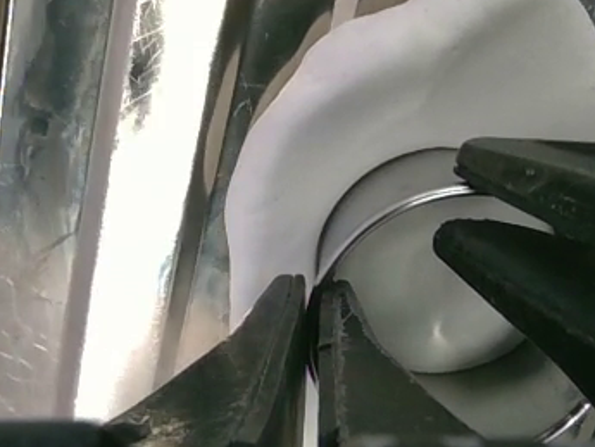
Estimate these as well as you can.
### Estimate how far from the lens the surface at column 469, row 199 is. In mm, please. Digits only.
152

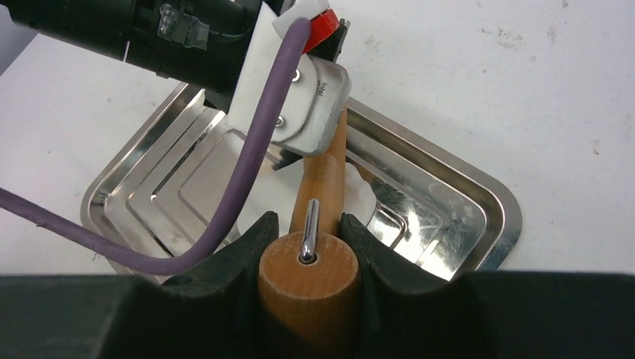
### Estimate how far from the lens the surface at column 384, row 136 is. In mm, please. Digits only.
283

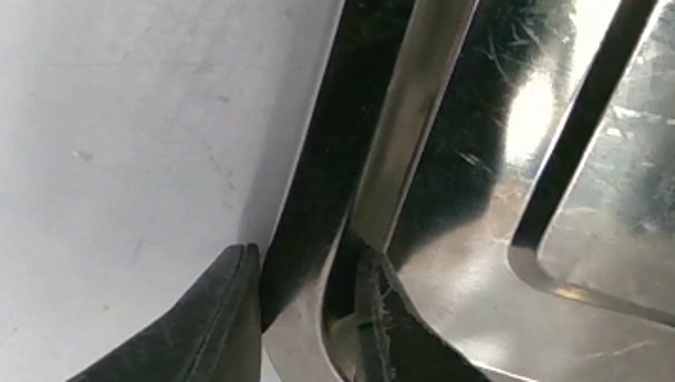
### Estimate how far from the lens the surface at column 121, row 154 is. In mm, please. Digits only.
145

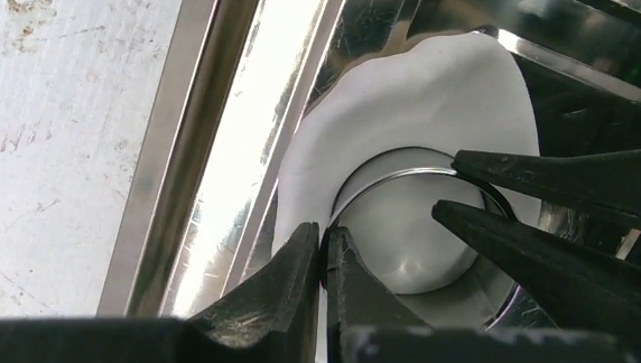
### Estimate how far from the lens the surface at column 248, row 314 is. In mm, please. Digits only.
76

